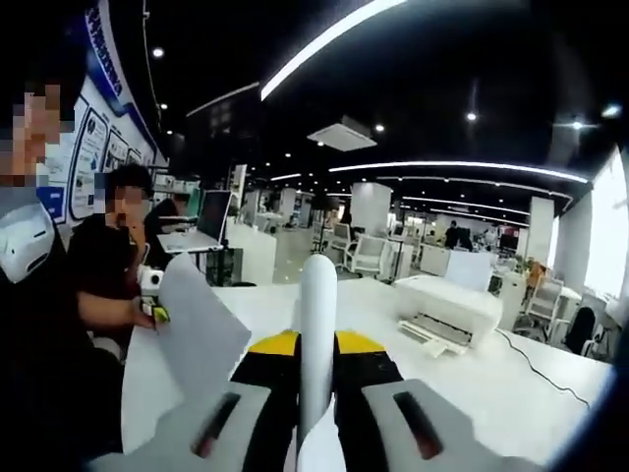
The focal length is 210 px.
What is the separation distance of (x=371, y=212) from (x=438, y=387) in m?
3.794

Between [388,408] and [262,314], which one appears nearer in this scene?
[388,408]

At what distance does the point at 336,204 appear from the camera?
480.2cm

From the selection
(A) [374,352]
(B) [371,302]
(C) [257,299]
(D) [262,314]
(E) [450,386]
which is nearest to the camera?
(A) [374,352]

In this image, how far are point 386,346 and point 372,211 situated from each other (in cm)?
367.4

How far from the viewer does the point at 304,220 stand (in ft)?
15.318

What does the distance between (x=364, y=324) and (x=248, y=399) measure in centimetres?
51.3

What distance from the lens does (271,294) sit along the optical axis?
0.628 metres

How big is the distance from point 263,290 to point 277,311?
13.6 cm

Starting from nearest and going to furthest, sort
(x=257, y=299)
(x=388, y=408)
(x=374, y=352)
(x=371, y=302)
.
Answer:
1. (x=388, y=408)
2. (x=374, y=352)
3. (x=257, y=299)
4. (x=371, y=302)

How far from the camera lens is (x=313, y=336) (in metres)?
0.089

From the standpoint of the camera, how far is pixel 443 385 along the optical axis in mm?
266

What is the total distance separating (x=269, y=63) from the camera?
5.446 feet

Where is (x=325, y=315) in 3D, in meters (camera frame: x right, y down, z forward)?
(0.005, 0.039, 0.100)

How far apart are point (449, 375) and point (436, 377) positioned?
35mm

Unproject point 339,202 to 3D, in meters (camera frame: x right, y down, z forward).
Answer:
(0.573, -0.870, 4.849)

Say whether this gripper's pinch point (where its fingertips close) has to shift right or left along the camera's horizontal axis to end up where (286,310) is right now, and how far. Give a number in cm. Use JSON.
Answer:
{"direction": "left", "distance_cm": 9.1}

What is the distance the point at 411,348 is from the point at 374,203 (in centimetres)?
371.4

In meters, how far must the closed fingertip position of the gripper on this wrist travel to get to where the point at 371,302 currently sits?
0.565

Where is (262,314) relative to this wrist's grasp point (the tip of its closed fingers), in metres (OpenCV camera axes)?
(-0.149, 0.142, 0.378)

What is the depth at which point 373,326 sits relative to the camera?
19.44 inches

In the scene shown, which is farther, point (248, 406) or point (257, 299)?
point (257, 299)

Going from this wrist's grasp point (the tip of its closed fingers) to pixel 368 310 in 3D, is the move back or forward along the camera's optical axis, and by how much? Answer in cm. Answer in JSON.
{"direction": "forward", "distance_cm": 45.9}

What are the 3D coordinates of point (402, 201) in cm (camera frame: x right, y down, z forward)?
(233.4, -100.9, 515.2)

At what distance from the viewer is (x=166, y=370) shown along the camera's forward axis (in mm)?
228

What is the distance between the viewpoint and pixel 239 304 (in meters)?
0.528
